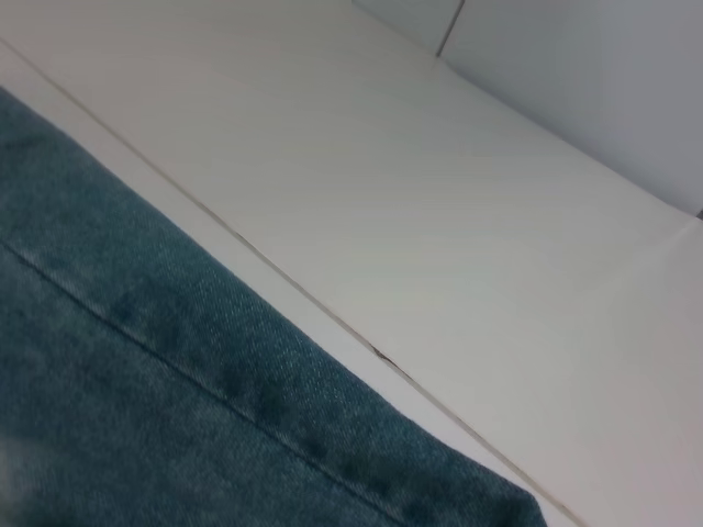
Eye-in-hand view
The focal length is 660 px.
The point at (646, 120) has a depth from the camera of 633 mm.
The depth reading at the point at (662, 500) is 355 mm.
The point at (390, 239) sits 443 mm from the camera.
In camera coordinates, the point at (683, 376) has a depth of 449 mm.
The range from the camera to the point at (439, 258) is 446 mm.
